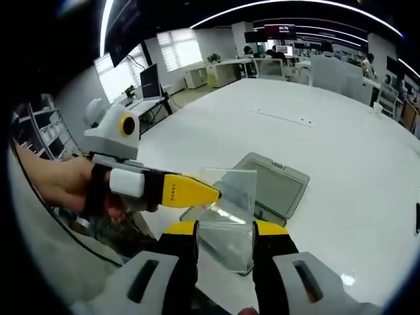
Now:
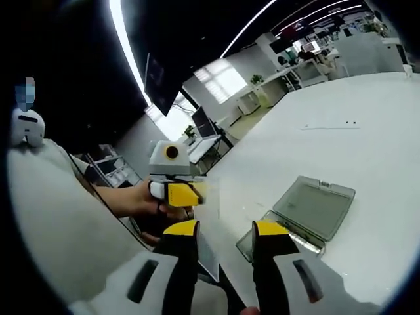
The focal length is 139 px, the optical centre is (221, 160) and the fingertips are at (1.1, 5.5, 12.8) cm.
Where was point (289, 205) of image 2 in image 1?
[239, 179]
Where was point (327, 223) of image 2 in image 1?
[282, 202]
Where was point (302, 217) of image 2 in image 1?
[256, 193]
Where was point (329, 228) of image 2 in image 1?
[284, 207]
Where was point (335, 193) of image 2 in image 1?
[287, 176]
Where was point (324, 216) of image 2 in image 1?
[278, 195]
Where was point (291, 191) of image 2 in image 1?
[240, 165]
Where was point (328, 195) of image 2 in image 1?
[280, 176]
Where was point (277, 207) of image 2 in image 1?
[226, 179]
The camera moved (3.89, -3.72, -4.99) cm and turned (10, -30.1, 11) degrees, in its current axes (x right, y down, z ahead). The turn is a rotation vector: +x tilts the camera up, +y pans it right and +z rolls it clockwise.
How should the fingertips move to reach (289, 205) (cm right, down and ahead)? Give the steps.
In image 1: (239, 179)
Lens distortion: too large to triangulate
Depth by eye ≈ 28.1 cm
Right of the camera ≈ 15.9 cm
Down from the camera ≈ 10.6 cm
From the fingertips = (right, down, depth) − fingertips = (15.9, 10.6, 28.1) − (1.1, 5.5, 12.8) = (14.8, 5.1, 15.3) cm
Would closing now pinch that exact spot? no
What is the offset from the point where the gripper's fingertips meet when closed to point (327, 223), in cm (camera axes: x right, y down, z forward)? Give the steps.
In image 1: (282, 202)
Lens distortion: too large to triangulate
Depth by eye ≈ 18.3 cm
Right of the camera ≈ 20.1 cm
Down from the camera ≈ 12.0 cm
From the fingertips = (right, down, depth) − fingertips = (20.1, 12.0, 18.3) − (1.1, 5.5, 12.8) = (19.0, 6.5, 5.5) cm
Would closing now pinch that exact spot? no
